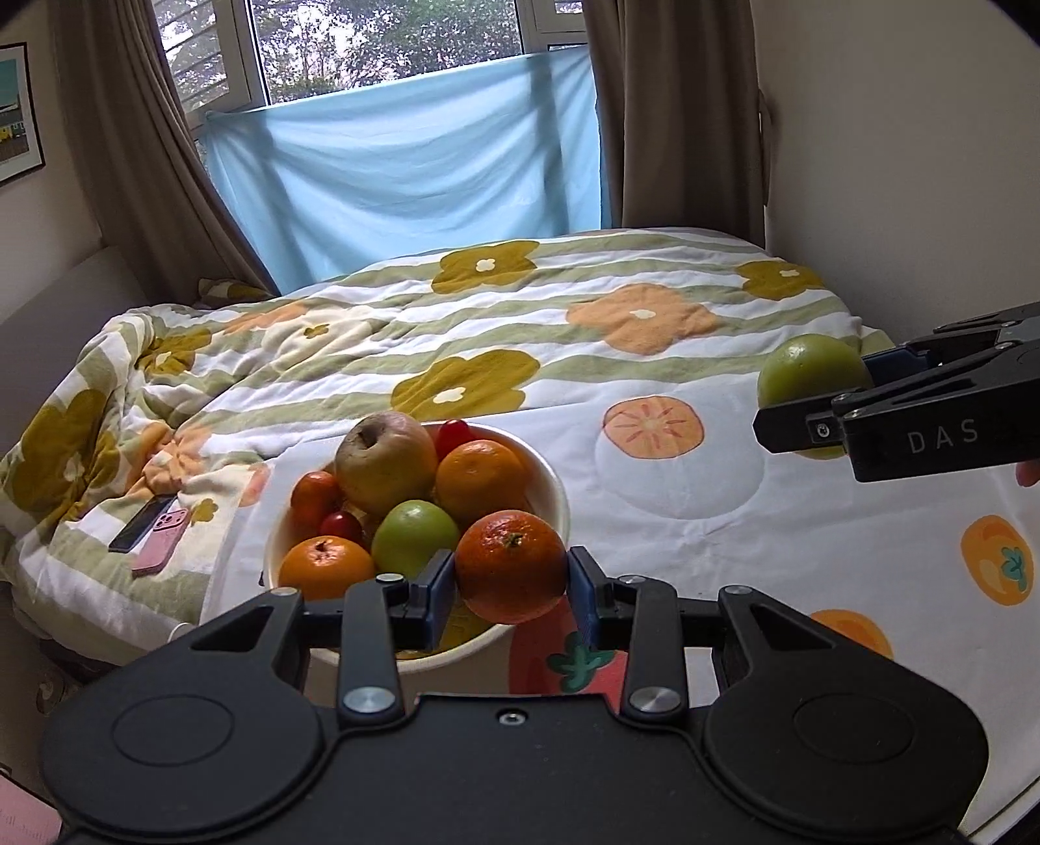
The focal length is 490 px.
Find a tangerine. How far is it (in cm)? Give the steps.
Location: (511, 558)
Opposite edges: (510, 509), (510, 624)
Size in the image = 624 − 509 = 115 px
Physical size ≈ 3.4 cm
Depth = focal length × physical size ÷ size in the image = 490 × 3.4 ÷ 115 = 14.5 cm
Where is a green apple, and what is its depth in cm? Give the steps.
Location: (416, 526)
Opposite edges: (375, 563), (445, 513)
Size in the image = √((445 − 375)² + (563 − 513)²) = 86 px
Physical size ≈ 5.0 cm
Depth = focal length × physical size ÷ size in the image = 490 × 5.0 ÷ 86 = 28.5 cm
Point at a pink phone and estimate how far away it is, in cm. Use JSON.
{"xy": [160, 544], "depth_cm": 59.8}
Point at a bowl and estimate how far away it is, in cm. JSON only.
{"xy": [546, 497], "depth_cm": 30.2}
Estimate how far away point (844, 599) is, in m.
0.24
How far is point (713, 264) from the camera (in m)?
1.04
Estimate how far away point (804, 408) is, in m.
0.15
